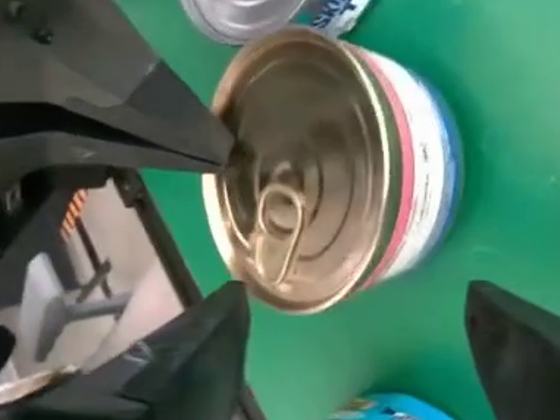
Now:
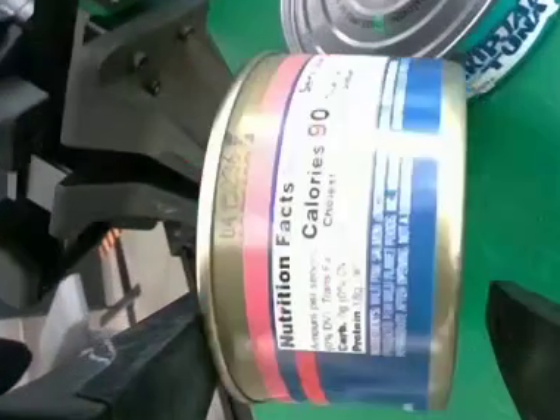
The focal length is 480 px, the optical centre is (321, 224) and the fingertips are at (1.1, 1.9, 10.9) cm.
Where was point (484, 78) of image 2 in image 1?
[343, 19]
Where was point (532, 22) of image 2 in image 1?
out of view
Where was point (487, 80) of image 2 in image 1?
[347, 20]
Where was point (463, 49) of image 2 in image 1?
out of view
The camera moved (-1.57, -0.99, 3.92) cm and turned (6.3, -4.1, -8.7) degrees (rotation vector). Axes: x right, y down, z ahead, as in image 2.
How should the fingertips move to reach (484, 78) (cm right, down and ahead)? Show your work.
In image 1: (343, 19)
Lens distortion: small
With the camera's turn undone = (343, 19) rotated by (-6.3, 4.1, 8.7) degrees = (402, 85)
Disparity in x = 402 - 484 = -82 px
Pixels from centre = 402 - 321 = 81 px
Depth = (focal length · move right - pixels from centre · move ahead) / disparity = (480 · (-1.57) - 81 · 3.92) / (-82) = (-753.6 - 317.52) / (-82) = -1071.12 / (-82) = 13.1 cm
Right of the camera = (x - centre x) · depth / focal length = (484 - 321) · 13.1 / 480 = 4.4 cm
Down from the camera = (y - centre y) · depth / focal length = (78 - 224) · 13.1 / 480 = -4.0 cm
From the fingertips = (right, down, depth) - fingertips = (4.4, -4.0, 13.1) - (1.1, 1.9, 10.9) = (3.3, -5.9, 2.2) cm
Would closing now pinch that exact spot? no
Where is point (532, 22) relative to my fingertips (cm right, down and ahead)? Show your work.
In image 1: out of view, so can't triangulate
Estimated depth ≈ 12.6 cm
Right of the camera = (x - centre x) · depth / focal length = (532 - 321) · 12.6 / 480 = 5.5 cm
Down from the camera = (y - centre y) · depth / focal length = (22 - 224) · 12.6 / 480 = -5.3 cm
From the fingertips = (right, down, depth) - fingertips = (5.5, -5.3, 12.6) - (1.1, 1.9, 10.9) = (4.4, -7.2, 1.7) cm
Would closing now pinch that exact spot? no
